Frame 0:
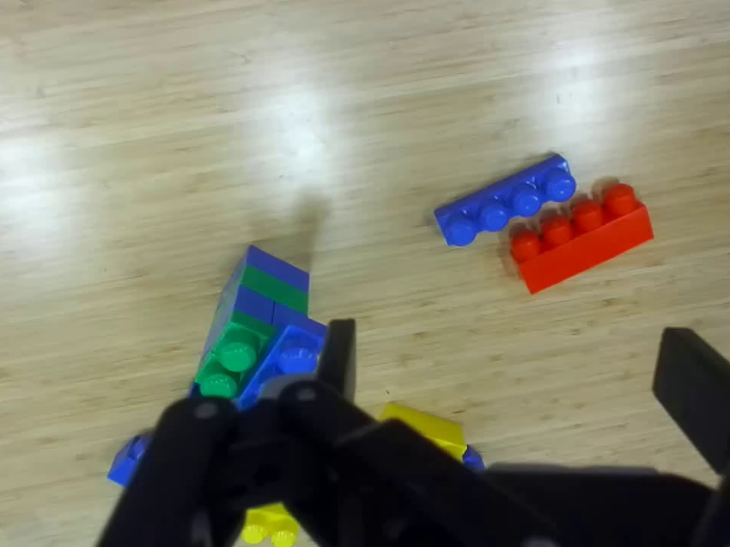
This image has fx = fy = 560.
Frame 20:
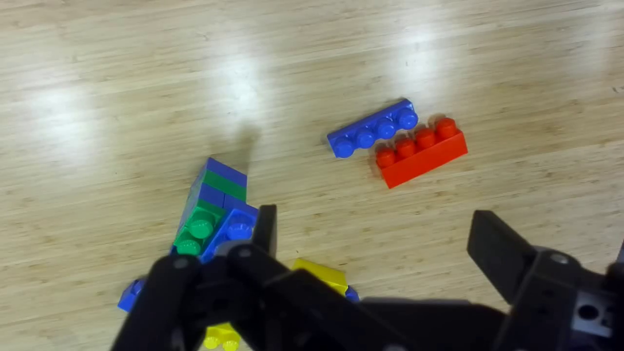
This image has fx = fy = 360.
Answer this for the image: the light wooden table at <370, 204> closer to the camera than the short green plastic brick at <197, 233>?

no

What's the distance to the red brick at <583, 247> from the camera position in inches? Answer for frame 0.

20.1 inches

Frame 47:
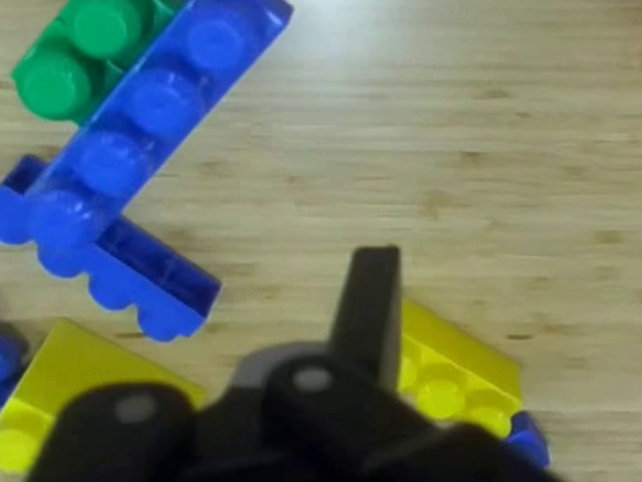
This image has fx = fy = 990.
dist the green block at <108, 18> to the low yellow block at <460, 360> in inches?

11.3 inches

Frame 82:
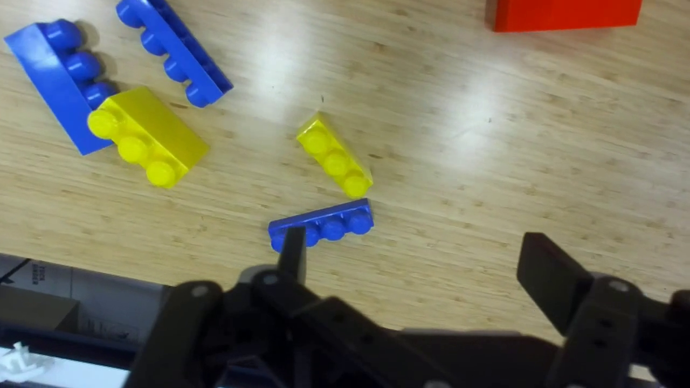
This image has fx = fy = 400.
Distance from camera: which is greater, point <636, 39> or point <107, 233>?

point <107, 233>

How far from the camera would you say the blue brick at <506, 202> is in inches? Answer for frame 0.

19.3 inches

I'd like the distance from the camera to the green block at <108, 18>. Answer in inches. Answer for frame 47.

14.1 inches

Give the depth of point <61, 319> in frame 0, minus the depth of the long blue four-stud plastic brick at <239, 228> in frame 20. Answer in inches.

7.1 inches

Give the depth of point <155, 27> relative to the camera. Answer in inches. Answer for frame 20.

16.8 inches

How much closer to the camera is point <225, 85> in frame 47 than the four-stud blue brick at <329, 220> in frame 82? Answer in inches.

3.8 inches

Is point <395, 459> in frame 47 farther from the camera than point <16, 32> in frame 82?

no

